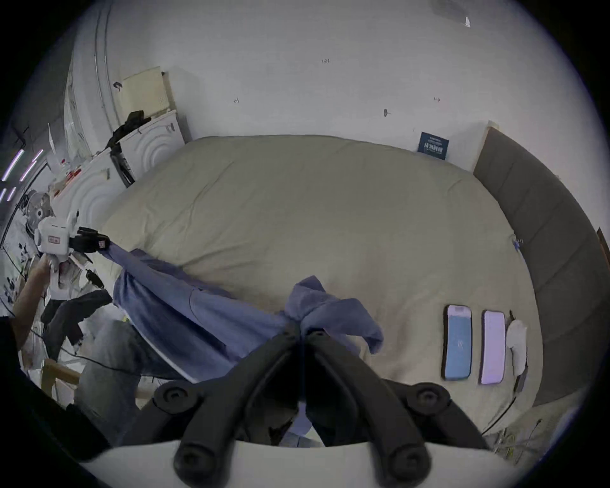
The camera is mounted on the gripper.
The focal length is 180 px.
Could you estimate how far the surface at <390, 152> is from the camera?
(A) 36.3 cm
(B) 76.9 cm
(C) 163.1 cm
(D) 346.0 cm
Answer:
B
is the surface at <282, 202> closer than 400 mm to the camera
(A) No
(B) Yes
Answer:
A
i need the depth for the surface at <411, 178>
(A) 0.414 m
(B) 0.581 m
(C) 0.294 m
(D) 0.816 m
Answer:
B
